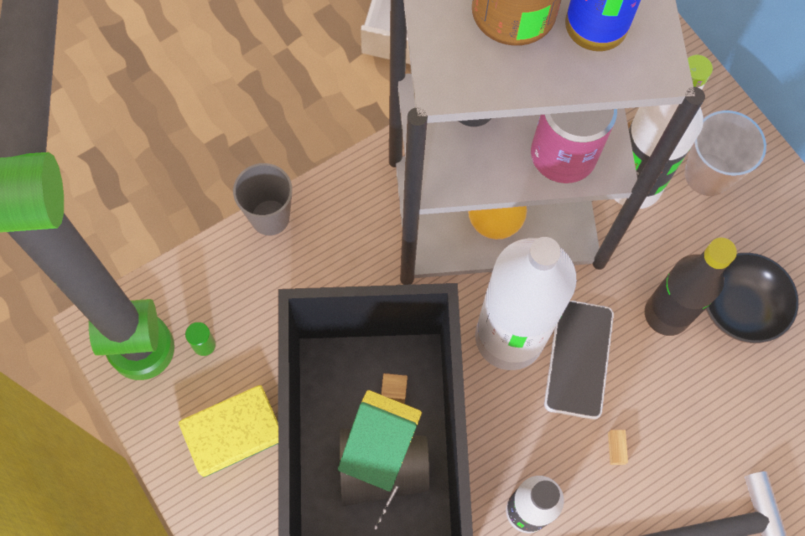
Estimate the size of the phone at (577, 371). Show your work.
Actual size ~ 14.4 cm
Edge pixels: (572, 414), (587, 303)
Apparent size = sqrt((587 - 572)**2 + (414 - 303)**2) = 112 px
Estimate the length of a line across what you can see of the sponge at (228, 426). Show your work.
Actual size ~ 7.5 cm
Edge pixels: (218, 403), (243, 459)
Apparent size = sqrt((243 - 218)**2 + (459 - 403)**2) = 61 px
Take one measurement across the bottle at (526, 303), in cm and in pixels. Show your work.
Actual size ~ 8.2 cm
Edge pixels: (489, 285), (557, 319)
Apparent size = sqrt((557 - 489)**2 + (319 - 285)**2) = 76 px
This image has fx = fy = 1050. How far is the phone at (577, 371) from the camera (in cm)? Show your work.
Depth = focal length * actual size / apparent size = 1050 * 14.4 / 112 = 135.0 cm
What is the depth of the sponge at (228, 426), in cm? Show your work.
Depth = focal length * actual size / apparent size = 1050 * 7.5 / 61 = 129.1 cm
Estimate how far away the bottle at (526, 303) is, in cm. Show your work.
Depth = focal length * actual size / apparent size = 1050 * 8.2 / 76 = 113.3 cm
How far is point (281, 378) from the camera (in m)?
1.134
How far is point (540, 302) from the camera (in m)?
1.083
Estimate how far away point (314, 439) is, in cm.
128.0
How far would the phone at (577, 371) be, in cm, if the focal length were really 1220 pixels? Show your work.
Depth = focal length * actual size / apparent size = 1220 * 14.4 / 112 = 156.9 cm
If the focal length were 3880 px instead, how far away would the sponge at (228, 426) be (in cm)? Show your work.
Depth = focal length * actual size / apparent size = 3880 * 7.5 / 61 = 477.0 cm
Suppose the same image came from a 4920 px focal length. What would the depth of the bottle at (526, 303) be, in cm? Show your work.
Depth = focal length * actual size / apparent size = 4920 * 8.2 / 76 = 530.8 cm
